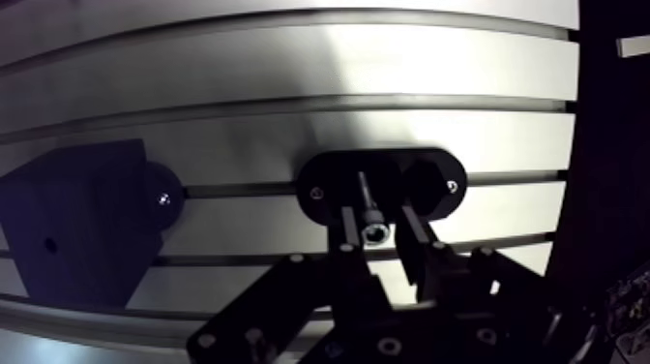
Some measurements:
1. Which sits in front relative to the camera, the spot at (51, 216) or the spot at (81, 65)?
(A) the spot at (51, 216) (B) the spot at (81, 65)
A
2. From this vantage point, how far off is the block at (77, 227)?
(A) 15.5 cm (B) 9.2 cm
A
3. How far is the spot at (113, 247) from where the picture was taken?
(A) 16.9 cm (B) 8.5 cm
A
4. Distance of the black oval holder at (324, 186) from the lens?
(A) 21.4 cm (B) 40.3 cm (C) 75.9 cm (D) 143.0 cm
A
